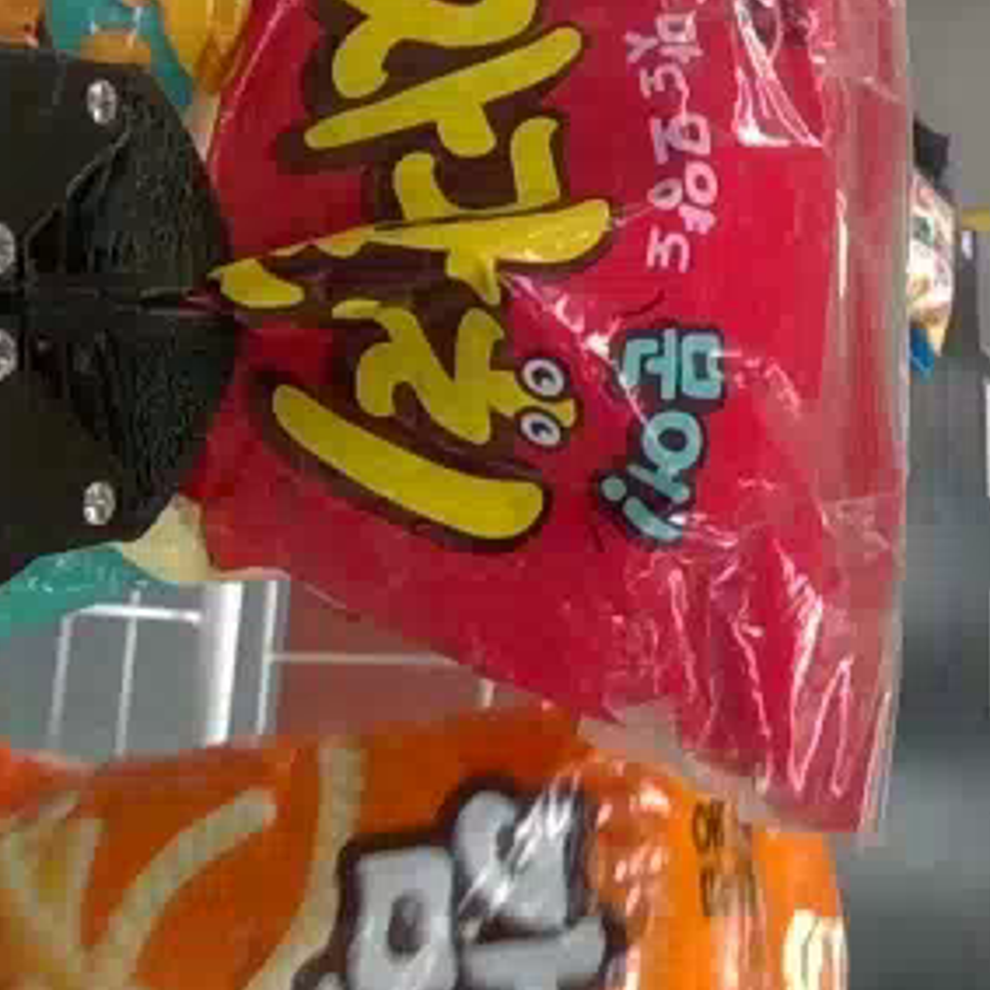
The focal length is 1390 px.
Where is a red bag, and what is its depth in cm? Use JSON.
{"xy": [561, 152], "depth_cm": 18.0}
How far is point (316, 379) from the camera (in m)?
0.178
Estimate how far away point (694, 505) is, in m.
0.179
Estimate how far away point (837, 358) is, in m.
0.187
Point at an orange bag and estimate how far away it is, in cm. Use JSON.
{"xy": [477, 928], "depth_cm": 29.5}
